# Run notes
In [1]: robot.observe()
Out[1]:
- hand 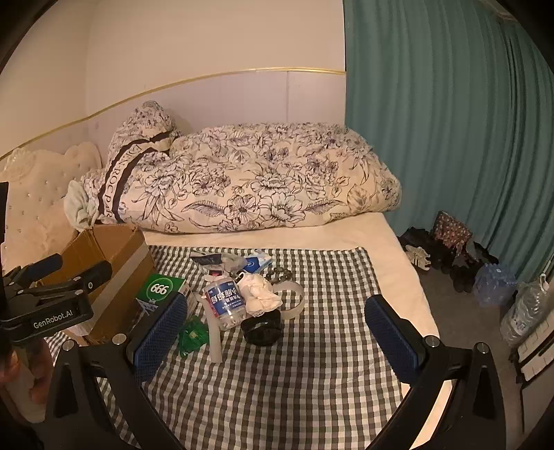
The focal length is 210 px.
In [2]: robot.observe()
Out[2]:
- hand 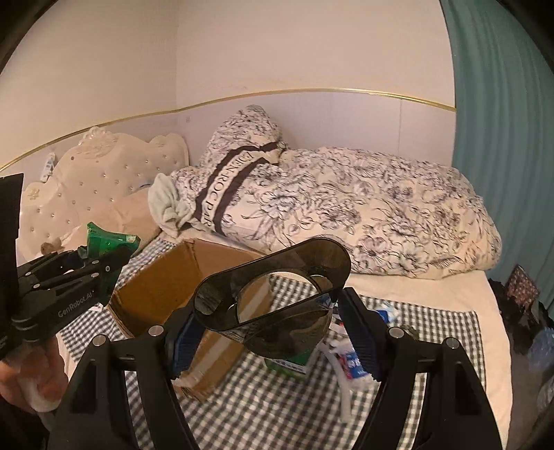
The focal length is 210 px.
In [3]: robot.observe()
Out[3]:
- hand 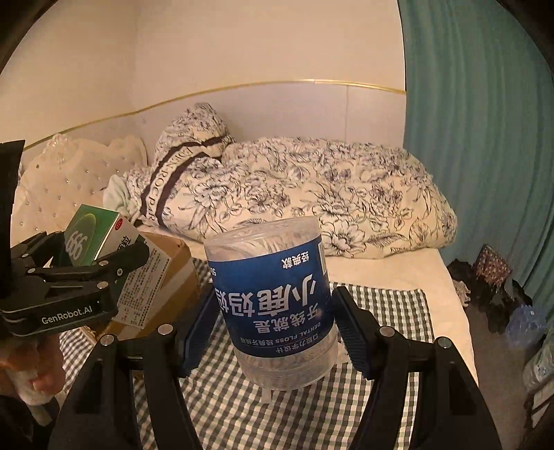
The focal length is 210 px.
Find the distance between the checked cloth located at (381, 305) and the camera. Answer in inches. approximately 16.5 inches
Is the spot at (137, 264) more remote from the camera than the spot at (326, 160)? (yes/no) no
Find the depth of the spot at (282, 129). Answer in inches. approximately 45.1 inches
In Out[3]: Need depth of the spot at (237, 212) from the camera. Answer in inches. approximately 23.3 inches
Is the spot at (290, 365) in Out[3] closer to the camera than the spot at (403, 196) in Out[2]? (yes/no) yes
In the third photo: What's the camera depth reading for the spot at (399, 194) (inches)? approximately 22.8 inches
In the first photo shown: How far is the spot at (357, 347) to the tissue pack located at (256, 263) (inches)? approximately 11.3 inches
